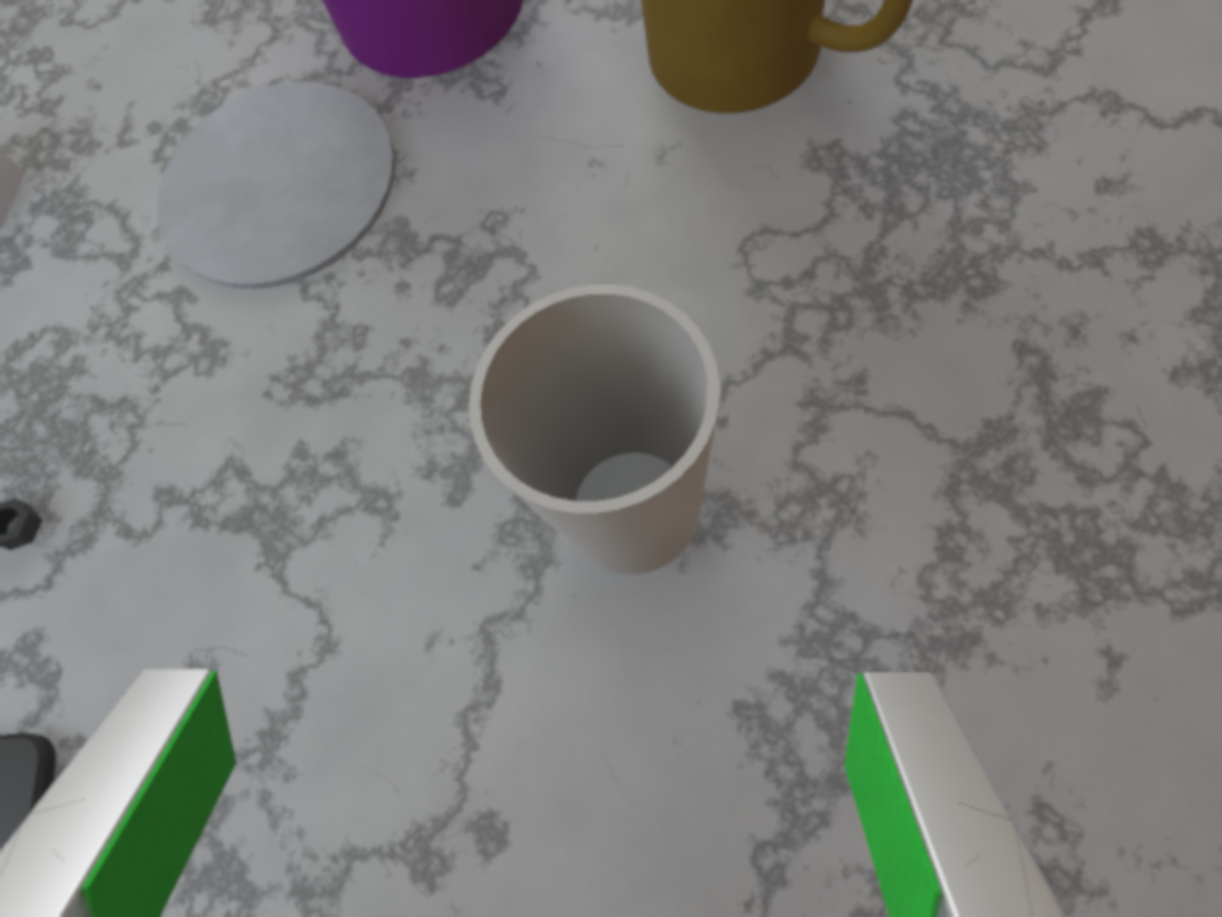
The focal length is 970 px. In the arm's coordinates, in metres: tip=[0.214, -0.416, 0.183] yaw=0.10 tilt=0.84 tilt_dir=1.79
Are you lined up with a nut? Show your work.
Nut: pixel (21, 528)
Spot straight below the gripper: (660, 795)
Offset right in the picture: about -0.235 m
Offset up in the picture: about 0.094 m
Picture right, in the arm's axes = (cos(yaw), sin(yaw)) = (cos(0.10), sin(0.10)) = (0.995, 0.100)
Picture up, in the arm's axes = (-sin(yaw), cos(yaw)) = (-0.100, 0.995)
Move = offset right * picture right + offset up * picture up = -0.235 * (0.995, 0.100) + 0.094 * (-0.100, 0.995) = (-0.243, 0.070) m
Target = tip + move = (0.214, -0.416) + (-0.243, 0.070) = (-0.029, -0.346) m
Length of the move = sqrt((-0.243)^2 + 0.070^2) = 0.253 m
Lined up (within 0.02 m)? 0.253 >= 0.02, so no
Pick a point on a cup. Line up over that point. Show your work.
Cup: pixel (602, 421)
Spot straight below the gripper: (660, 795)
Offset right in the picture: about -0.015 m
Offset up in the picture: about 0.115 m
Picture right, in the arm's axes = (cos(yaw), sin(yaw)) = (cos(0.10), sin(0.10)) = (0.995, 0.100)
Picture up, in the arm's axes = (-sin(yaw), cos(yaw)) = (-0.100, 0.995)
Move = offset right * picture right + offset up * picture up = -0.015 * (0.995, 0.100) + 0.115 * (-0.100, 0.995) = (-0.026, 0.113) m
Target = tip + move = (0.214, -0.416) + (-0.026, 0.113) = (0.188, -0.303) m
Length of the move = sqrt((-0.026)^2 + 0.113^2) = 0.116 m
Lined up before moving (within 0.02 m)? 0.116 >= 0.02, so no
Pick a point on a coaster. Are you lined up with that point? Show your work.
Coaster: pixel (275, 184)
Spot straight below the gripper: (660, 795)
Offset right in the picture: about -0.159 m
Offset up in the picture: about 0.245 m
Picture right, in the arm's axes = (cos(yaw), sin(yaw)) = (cos(0.10), sin(0.10)) = (0.995, 0.100)
Picture up, in the arm's axes = (-sin(yaw), cos(yaw)) = (-0.100, 0.995)
Move = offset right * picture right + offset up * picture up = -0.159 * (0.995, 0.100) + 0.245 * (-0.100, 0.995) = (-0.183, 0.228) m
Target = tip + move = (0.214, -0.416) + (-0.183, 0.228) = (0.031, -0.188) m
Length of the move = sqrt((-0.183)^2 + 0.228^2) = 0.292 m
Lined up (within 0.02 m)? 0.292 >= 0.02, so no
